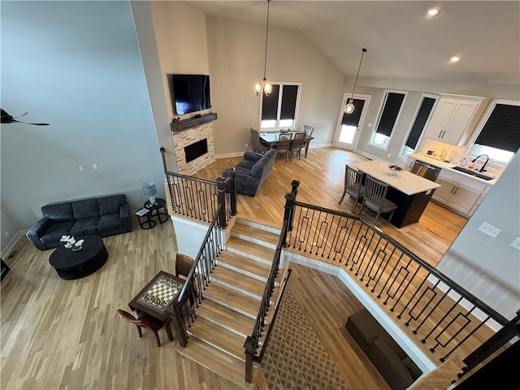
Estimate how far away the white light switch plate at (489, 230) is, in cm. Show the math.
Opposite edges: (480, 225), (498, 234)
Actual span ≈ 25.3 cm
Span in pixels = √((498 − 480)² + (234 − 225)²) = 20 px
Focal length ≈ 210 px
Depth = focal length × actual span / span in pixels = 210 × 25.3 / 20 = 265.6 cm
